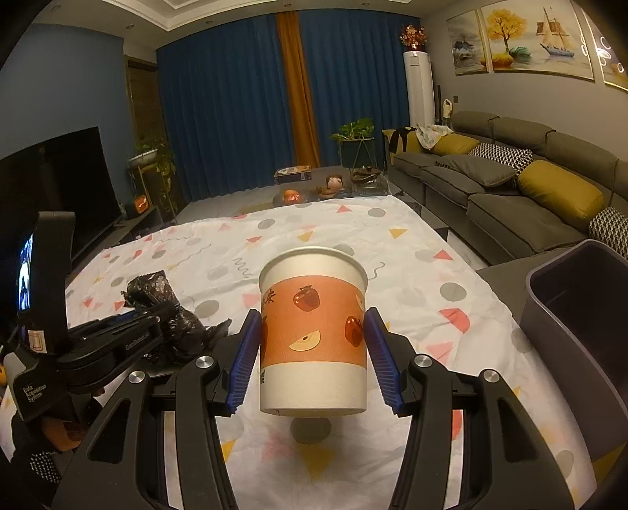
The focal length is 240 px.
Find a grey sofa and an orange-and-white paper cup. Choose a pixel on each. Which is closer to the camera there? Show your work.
Grey sofa: pixel (510, 196), depth: about 112.6 cm
Orange-and-white paper cup: pixel (312, 341), depth: about 9.9 cm
Comparison: 9.9 < 112.6
Answer: orange-and-white paper cup
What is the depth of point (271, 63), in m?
2.268
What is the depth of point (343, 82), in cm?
247.5
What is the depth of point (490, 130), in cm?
155.0
